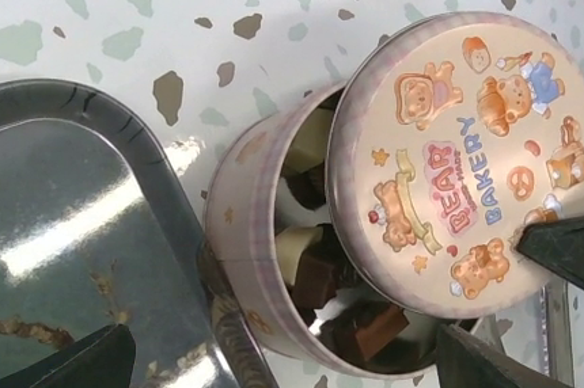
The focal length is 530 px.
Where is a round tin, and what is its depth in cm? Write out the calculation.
Position in the image: (467, 134)
Opposite edges: (377, 288), (545, 34)
Size in pixels = sqrt((545 - 377)^2 + (288 - 34)^2) = 305 px
Real size ≈ 13.1 cm
Distance from the camera = focal length * real size / size in pixels = 530 * 13.1 / 305 = 22.8 cm
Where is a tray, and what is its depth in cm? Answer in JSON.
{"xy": [33, 220], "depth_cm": 20.7}
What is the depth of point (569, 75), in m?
0.232
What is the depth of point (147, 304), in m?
0.230
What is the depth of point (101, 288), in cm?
22.0
